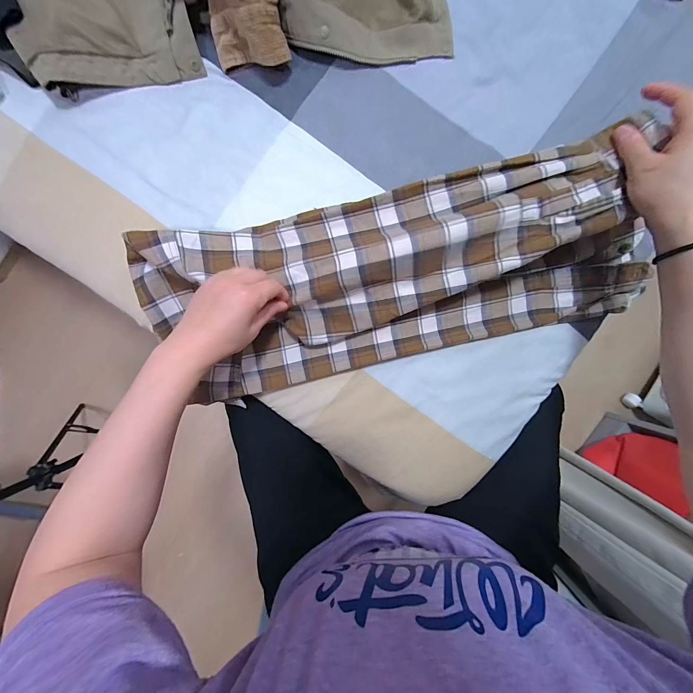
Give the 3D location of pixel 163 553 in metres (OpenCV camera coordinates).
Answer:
(-0.573, 0.649, 0.939)

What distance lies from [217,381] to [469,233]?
388 millimetres

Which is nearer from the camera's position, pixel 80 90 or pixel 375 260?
pixel 375 260

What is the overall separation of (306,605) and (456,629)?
0.109 metres

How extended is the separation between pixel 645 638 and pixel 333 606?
0.207 meters

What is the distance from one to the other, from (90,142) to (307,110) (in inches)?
12.54

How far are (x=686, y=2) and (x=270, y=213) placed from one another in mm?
669

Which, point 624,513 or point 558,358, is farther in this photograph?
point 624,513

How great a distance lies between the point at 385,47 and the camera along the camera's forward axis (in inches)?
16.82

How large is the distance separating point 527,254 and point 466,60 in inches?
12.38

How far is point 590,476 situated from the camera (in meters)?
0.819

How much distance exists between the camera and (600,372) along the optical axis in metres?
1.032

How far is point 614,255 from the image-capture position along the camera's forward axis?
0.423m

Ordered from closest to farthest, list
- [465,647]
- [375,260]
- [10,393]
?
[465,647]
[375,260]
[10,393]

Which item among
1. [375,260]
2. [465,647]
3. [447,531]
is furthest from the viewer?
[447,531]

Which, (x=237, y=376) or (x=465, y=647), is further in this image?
(x=237, y=376)

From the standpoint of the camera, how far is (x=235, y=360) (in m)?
0.439

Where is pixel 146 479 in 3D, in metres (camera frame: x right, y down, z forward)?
(-0.190, 0.126, 0.285)

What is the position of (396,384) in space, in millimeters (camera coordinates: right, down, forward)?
(75, 57, 446)

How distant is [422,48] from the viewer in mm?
429

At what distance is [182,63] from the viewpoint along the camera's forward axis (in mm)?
425

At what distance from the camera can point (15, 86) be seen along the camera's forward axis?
437mm

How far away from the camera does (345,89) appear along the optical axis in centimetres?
43.3
